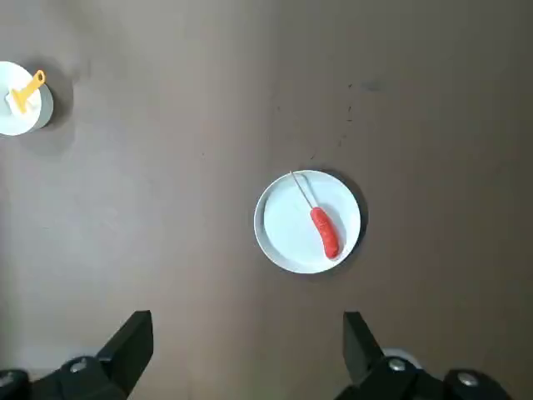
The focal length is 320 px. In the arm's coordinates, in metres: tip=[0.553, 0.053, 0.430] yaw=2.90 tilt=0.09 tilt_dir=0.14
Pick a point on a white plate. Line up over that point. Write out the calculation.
White plate: at (287, 235)
Where the gripper would land: (283, 197)
Gap right in the picture ~ 0.007 m
Gap up in the picture ~ -0.069 m
Picture right, in the arm's axes = (cos(yaw), sin(yaw)) = (cos(2.90), sin(2.90)) = (-0.971, 0.239)
Picture up, in the arm's axes = (-sin(yaw), cos(yaw)) = (-0.239, -0.971)
Move = gap right * picture right + gap up * picture up = 0.007 * (-0.971, 0.239) + (-0.069) * (-0.239, -0.971) = (0.010, 0.069) m
New position = tip + move = (0.553, 0.053) + (0.010, 0.069) = (0.563, 0.122) m
Distance to move = sqrt(0.010**2 + 0.069**2) = 0.070 m
Lined up to begin with (within 0.02 m)? 0.070 >= 0.02, so no
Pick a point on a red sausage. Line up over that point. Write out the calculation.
Red sausage: at (322, 222)
Where the gripper would land: (283, 197)
Gap right in the picture ~ 0.067 m
Gap up in the picture ~ -0.041 m
Picture right, in the arm's axes = (cos(yaw), sin(yaw)) = (cos(2.90), sin(2.90)) = (-0.971, 0.239)
Picture up, in the arm's axes = (-sin(yaw), cos(yaw)) = (-0.239, -0.971)
Move = gap right * picture right + gap up * picture up = 0.067 * (-0.971, 0.239) + (-0.041) * (-0.239, -0.971) = (-0.055, 0.056) m
New position = tip + move = (0.553, 0.053) + (-0.055, 0.056) = (0.498, 0.109) m
Distance to move = sqrt((-0.055)**2 + 0.056**2) = 0.078 m
Lined up to begin with (within 0.02 m)? 0.078 >= 0.02, so no
